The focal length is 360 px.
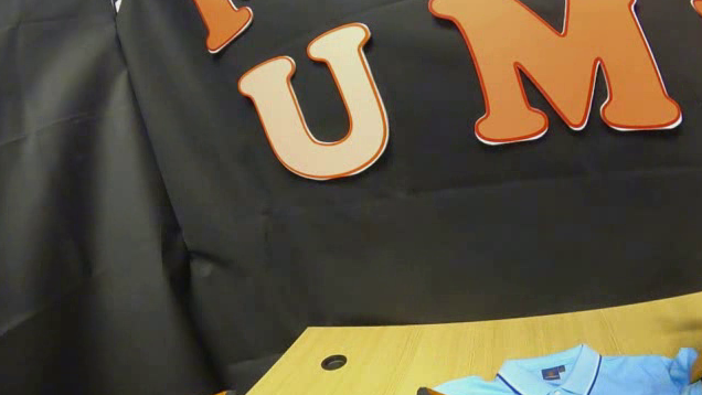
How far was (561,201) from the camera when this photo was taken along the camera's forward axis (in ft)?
1.863

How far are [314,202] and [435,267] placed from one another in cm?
29.2

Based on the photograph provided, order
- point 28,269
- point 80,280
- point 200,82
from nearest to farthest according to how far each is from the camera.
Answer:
point 28,269 → point 80,280 → point 200,82

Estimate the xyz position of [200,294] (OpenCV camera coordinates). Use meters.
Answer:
(-0.394, 0.276, 0.826)

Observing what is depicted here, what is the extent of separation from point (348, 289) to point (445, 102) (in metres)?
0.492

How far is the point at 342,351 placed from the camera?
2.306 feet

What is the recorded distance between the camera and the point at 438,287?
0.693 m

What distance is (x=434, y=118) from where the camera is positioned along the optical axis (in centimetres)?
60.1

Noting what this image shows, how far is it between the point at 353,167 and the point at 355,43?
0.898ft

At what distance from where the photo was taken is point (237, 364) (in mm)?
818

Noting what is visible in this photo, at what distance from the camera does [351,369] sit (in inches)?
24.69

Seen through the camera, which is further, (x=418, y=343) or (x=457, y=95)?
(x=418, y=343)

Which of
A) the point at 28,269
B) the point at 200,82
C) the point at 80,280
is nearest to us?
the point at 28,269

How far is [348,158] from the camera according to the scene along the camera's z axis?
67.7 cm

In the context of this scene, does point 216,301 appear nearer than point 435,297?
No

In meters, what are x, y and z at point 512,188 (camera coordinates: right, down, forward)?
(0.292, -0.029, 0.594)

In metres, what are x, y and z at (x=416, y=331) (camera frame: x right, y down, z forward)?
(0.151, 0.332, 0.721)

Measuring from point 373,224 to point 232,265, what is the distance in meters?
0.380

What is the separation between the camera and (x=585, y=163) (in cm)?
52.2

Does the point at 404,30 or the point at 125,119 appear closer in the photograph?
the point at 404,30

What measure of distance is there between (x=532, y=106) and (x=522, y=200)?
194mm

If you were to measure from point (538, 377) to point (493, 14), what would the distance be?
678 mm

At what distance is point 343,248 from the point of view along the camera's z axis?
0.738 meters
